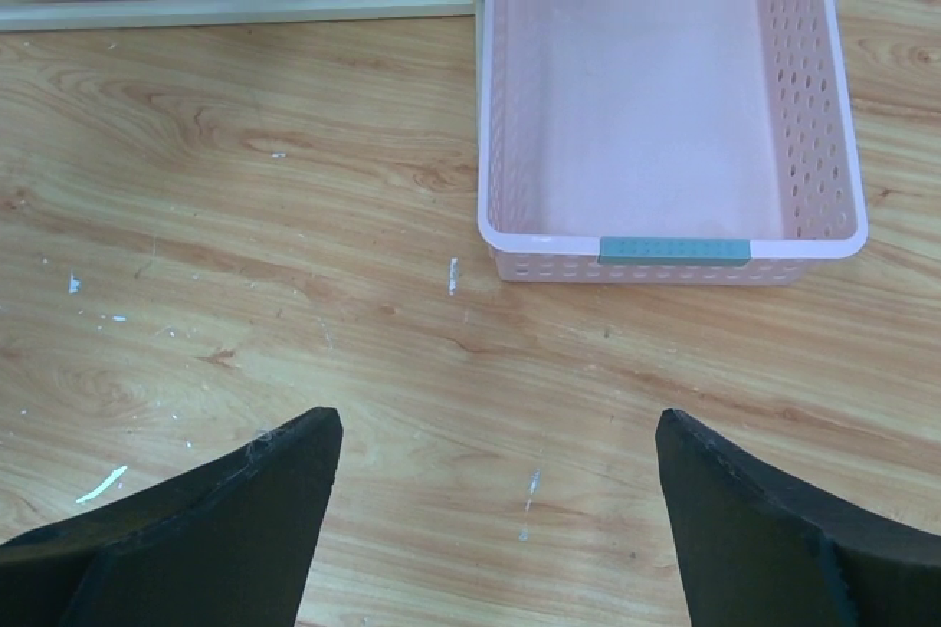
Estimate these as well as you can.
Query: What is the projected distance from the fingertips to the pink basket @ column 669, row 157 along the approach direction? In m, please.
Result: 0.296 m.
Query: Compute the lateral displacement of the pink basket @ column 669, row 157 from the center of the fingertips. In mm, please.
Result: Around 108 mm to the right.
